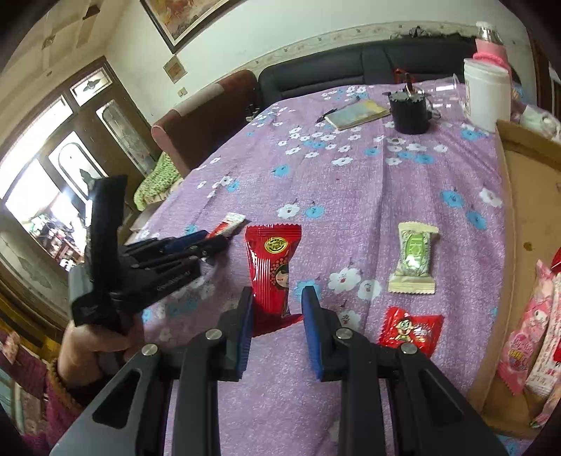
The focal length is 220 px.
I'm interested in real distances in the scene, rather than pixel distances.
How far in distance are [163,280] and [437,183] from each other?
10.41 inches

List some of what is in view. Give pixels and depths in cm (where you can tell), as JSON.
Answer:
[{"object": "pale green packet", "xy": [414, 257], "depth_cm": 13.0}, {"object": "cardboard box", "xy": [526, 224]}, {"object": "small red packet", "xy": [410, 328], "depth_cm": 10.5}, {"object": "notebook", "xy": [356, 114], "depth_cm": 33.2}, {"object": "long red snack packet", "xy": [271, 270], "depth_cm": 11.6}, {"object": "black pot", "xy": [408, 114], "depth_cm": 22.4}]

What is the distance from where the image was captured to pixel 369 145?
262mm

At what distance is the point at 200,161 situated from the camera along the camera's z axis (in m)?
1.305

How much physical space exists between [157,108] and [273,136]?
3008 mm

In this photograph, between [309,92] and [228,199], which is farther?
[309,92]

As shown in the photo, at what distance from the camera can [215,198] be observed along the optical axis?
332mm

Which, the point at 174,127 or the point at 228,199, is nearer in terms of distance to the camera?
the point at 228,199

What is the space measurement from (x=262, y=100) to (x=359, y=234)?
1617 millimetres

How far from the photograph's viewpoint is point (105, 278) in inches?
4.59

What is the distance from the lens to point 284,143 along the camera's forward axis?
370mm

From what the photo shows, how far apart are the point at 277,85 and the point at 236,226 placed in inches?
58.64

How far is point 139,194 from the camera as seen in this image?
6.782 ft

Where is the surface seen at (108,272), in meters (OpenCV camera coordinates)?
(-0.123, 0.026, 0.118)

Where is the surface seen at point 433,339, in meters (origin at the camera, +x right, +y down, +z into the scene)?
(0.096, 0.064, 0.097)

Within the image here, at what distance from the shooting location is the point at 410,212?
171mm

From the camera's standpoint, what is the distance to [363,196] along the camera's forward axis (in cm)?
20.6

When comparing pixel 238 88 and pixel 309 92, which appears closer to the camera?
pixel 309 92
